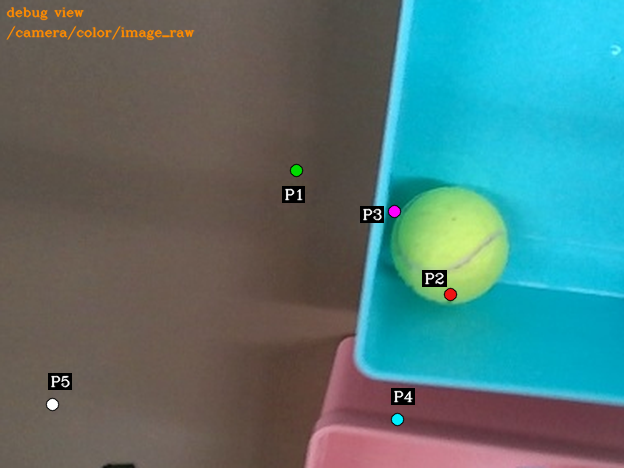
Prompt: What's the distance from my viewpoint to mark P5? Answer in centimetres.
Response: 48.6

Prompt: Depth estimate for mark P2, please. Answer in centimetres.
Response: 35.2

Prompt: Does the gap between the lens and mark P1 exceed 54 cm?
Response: no

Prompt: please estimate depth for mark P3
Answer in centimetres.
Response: 39.0

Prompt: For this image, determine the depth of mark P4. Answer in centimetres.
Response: 36.6

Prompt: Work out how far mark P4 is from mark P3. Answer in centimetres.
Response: 12.3

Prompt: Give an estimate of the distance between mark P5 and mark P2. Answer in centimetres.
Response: 31.2

